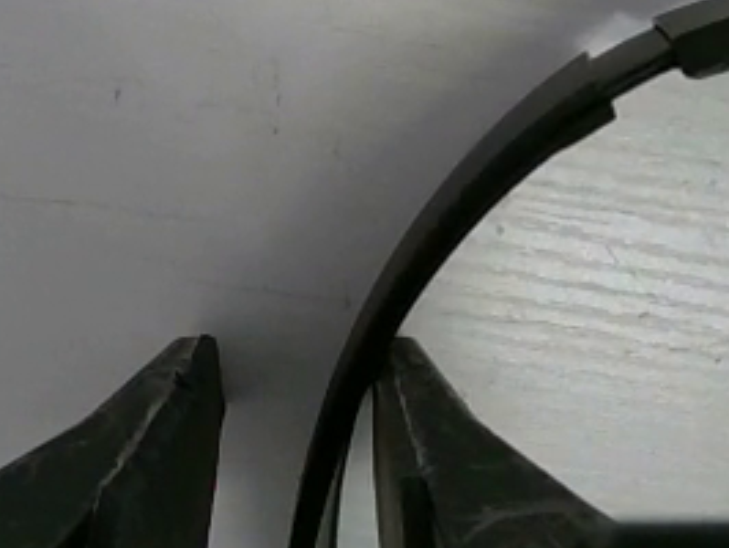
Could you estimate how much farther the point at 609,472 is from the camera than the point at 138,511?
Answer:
Around 66 mm, I think.
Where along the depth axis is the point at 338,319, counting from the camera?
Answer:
Looks like 147 mm.
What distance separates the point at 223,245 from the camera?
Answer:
The depth is 142 mm.
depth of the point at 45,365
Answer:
Somewhere near 147 mm.
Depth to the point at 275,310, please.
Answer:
The depth is 146 mm.
